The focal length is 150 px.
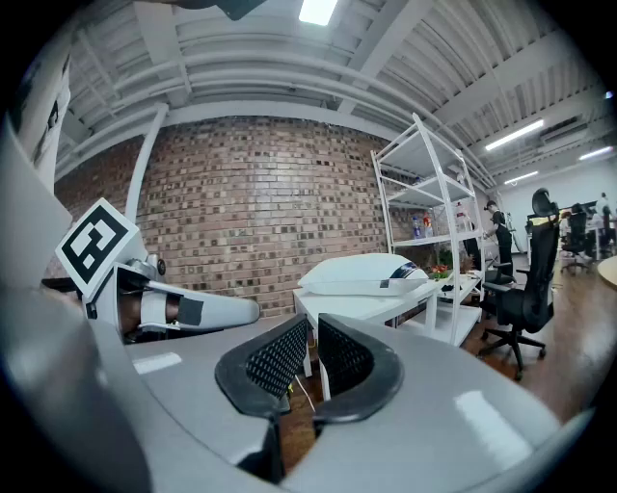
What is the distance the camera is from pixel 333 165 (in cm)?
124.6

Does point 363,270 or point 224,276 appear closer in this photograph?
point 363,270

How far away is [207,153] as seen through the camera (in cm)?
95.8

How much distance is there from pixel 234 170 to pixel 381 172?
1443 mm

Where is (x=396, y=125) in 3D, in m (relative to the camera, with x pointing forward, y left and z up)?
(1.531, -1.229, 1.654)

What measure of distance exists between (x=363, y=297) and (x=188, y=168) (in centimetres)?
156.7

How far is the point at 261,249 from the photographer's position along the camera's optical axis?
3.336 feet

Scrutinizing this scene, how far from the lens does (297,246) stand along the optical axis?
108.8 cm

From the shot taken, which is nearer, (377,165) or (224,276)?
(224,276)

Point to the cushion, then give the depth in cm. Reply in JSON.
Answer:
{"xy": [362, 272], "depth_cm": 66.7}

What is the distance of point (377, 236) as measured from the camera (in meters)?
1.292

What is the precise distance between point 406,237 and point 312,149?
1.306 m

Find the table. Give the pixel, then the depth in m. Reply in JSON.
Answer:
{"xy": [352, 308], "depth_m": 0.586}

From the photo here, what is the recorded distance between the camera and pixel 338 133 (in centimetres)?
131.2

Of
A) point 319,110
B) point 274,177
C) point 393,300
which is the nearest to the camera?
point 393,300

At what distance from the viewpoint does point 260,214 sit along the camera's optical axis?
104.0cm

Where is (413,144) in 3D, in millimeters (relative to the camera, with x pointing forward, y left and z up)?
(957, -897, 849)

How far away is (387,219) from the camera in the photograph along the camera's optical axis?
1.234 meters

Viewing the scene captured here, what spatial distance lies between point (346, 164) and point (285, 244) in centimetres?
96.6
